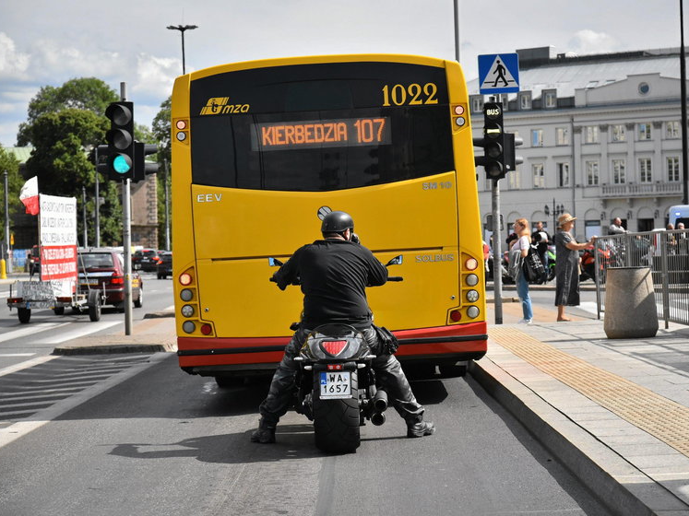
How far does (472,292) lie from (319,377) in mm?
2726

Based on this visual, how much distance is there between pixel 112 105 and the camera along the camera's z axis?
1531 centimetres

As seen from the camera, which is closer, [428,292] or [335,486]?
[335,486]

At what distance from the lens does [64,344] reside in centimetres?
1656

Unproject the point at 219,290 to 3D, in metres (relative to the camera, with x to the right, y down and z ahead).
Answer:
(-1.11, 0.29, 9.54)

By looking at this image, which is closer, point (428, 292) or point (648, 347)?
point (428, 292)

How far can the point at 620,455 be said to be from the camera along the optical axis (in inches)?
242

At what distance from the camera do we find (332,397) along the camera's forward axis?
23.9 feet

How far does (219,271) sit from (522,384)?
2881 millimetres

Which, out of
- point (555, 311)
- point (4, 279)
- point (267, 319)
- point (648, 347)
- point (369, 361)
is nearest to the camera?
point (369, 361)

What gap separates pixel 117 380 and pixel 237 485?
640cm

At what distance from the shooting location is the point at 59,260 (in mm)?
22870

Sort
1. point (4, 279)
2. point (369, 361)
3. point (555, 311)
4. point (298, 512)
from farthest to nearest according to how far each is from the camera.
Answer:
point (4, 279), point (555, 311), point (369, 361), point (298, 512)

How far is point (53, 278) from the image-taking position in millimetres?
22606

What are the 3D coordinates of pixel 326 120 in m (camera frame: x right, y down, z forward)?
(-0.16, -1.26, 9.73)

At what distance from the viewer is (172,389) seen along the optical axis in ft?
37.9

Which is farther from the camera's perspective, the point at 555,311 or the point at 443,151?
the point at 555,311

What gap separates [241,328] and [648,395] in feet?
11.6

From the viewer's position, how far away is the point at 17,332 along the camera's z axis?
827 inches

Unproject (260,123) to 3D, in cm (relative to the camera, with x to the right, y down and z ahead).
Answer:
(-76, -122, 971)

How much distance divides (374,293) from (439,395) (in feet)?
5.13

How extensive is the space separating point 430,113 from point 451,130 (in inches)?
9.7

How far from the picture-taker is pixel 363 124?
9.75 metres
